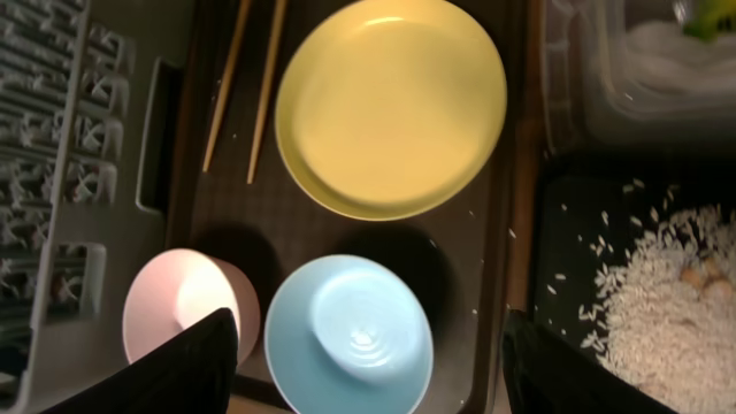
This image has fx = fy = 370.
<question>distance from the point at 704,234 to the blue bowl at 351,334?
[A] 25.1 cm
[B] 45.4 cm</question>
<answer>[A]</answer>
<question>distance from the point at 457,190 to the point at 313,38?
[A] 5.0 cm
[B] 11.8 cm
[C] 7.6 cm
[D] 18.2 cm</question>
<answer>[D]</answer>
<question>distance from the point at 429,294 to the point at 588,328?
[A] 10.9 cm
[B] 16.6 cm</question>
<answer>[A]</answer>
